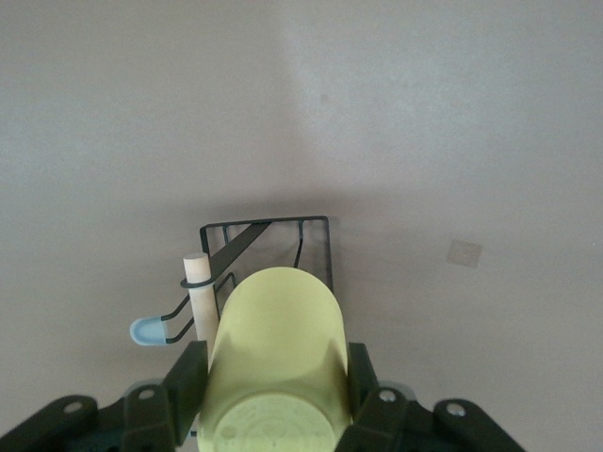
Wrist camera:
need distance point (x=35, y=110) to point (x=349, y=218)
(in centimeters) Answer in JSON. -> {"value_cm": 34.4}
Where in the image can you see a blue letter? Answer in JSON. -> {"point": null}
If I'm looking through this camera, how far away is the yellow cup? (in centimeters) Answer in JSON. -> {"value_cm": 12.9}
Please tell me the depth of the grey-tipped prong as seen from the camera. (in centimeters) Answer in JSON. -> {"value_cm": 24.4}
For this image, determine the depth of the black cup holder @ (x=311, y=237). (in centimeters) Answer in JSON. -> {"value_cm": 36.8}
